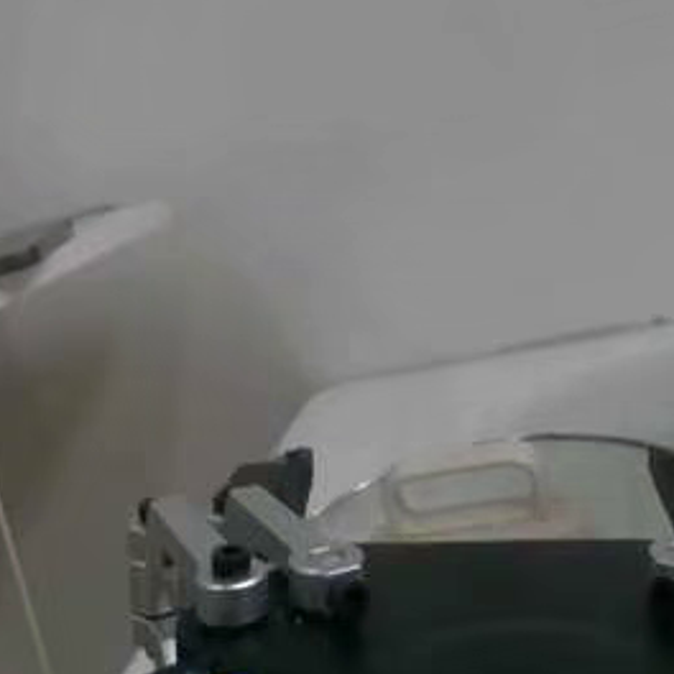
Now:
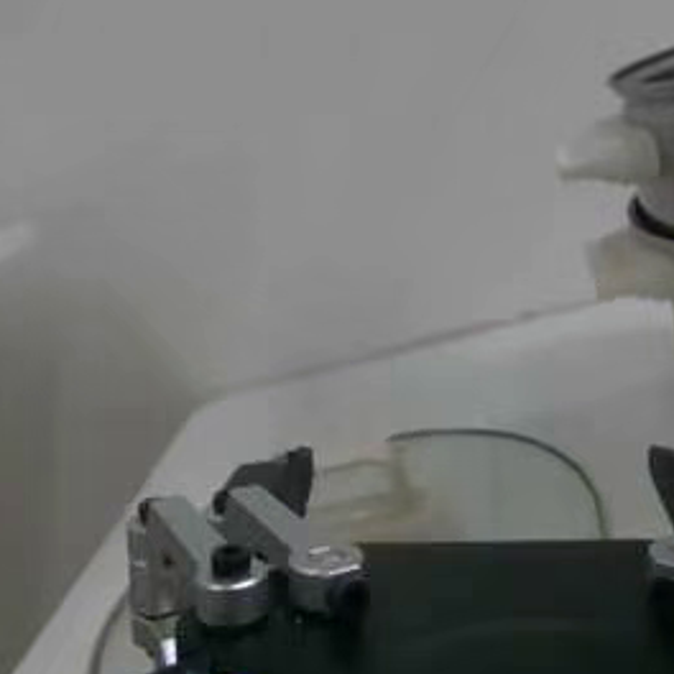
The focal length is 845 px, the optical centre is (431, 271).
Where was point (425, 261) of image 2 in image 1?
[555, 258]
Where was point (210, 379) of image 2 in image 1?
[330, 364]
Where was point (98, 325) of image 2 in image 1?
[224, 304]
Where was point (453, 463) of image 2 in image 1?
[586, 469]
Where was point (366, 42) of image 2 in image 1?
[507, 29]
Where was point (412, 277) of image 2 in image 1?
[540, 273]
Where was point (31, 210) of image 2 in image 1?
[167, 188]
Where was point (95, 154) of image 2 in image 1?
[231, 135]
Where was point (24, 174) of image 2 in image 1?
[162, 153]
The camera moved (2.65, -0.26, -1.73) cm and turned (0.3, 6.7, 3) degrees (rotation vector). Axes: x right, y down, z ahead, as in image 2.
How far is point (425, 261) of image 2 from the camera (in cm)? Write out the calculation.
In image 1: (555, 258)
Lens distortion: small
Corrected for the turn = (555, 258) rotated by (-0.3, -6.7, -3) degrees = (455, 259)
Shift in x = 455 - 425 = 30 px
Pixels from centre = 455 - 431 = 24 px
Depth = (focal length * move right - pixels from centre * move ahead) / shift = (845 * 2.65 - 24 * (-1.73)) / 30 = (2239.25 - (-41.52)) / 30 = 2280.77 / 30 = 76.0 cm
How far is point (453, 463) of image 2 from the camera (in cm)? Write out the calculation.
In image 1: (586, 469)
Lens distortion: small
Corrected for the turn = (586, 469) rotated by (-0.3, -6.7, -3) degrees = (496, 465)
Shift in x = 496 - 453 = 43 px
Pixels from centre = 496 - 431 = 65 px
Depth = (focal length * move right - pixels from centre * move ahead) / shift = (845 * 2.65 - 65 * (-1.73)) / 43 = (2239.25 - (-112.45)) / 43 = 2351.7 / 43 = 54.7 cm
